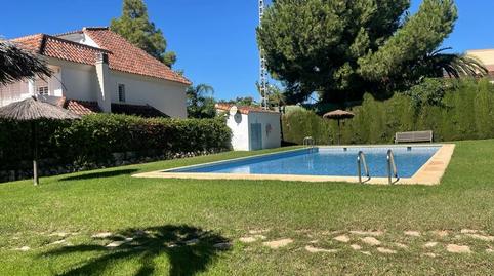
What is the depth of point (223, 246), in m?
5.799
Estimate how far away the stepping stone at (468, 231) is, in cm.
602.5
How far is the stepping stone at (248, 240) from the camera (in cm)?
605.9
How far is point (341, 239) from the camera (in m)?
5.945
